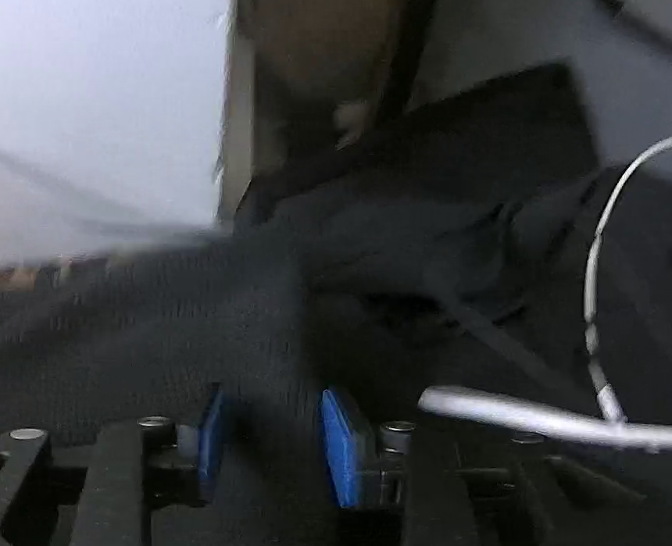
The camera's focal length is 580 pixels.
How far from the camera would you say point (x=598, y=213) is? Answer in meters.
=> 0.290 meters
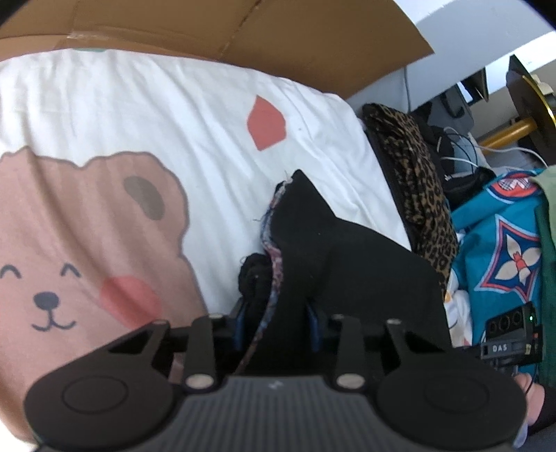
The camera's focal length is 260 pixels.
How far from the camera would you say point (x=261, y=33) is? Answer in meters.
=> 0.242 meters
